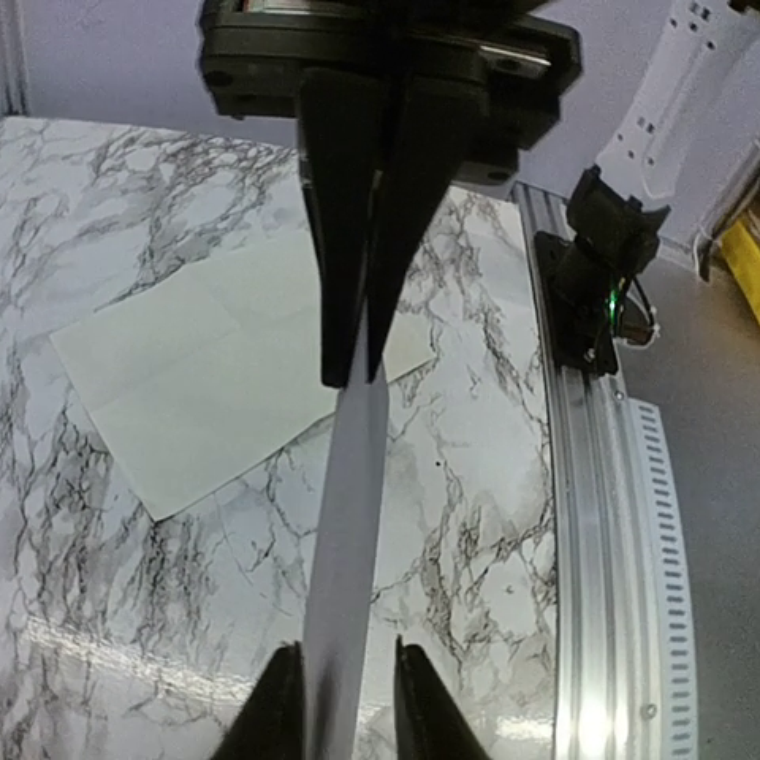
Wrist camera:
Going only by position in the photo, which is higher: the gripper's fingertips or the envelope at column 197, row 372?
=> the envelope at column 197, row 372
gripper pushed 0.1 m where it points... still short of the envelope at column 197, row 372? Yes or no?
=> yes
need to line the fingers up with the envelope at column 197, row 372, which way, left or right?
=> left
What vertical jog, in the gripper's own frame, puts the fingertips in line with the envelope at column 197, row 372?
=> down 0.060 m
